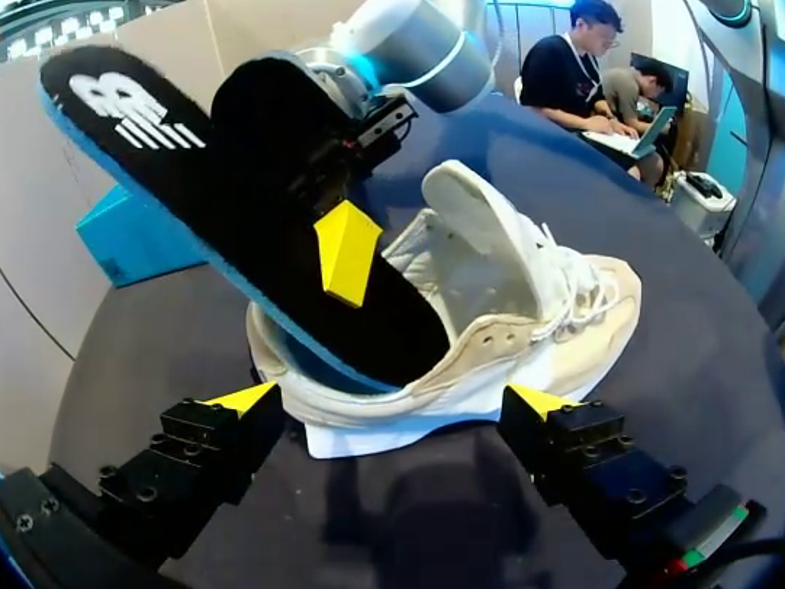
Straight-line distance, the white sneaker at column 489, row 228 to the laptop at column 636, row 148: 121 cm.
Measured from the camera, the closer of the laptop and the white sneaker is the white sneaker.
